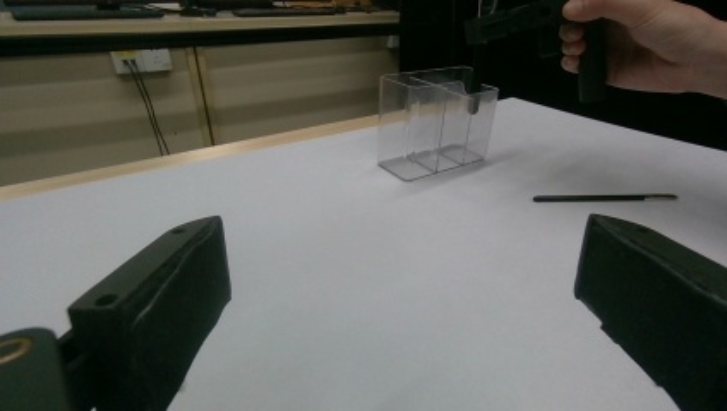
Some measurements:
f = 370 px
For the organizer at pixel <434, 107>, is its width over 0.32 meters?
No.
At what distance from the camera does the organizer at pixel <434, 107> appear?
369 millimeters.
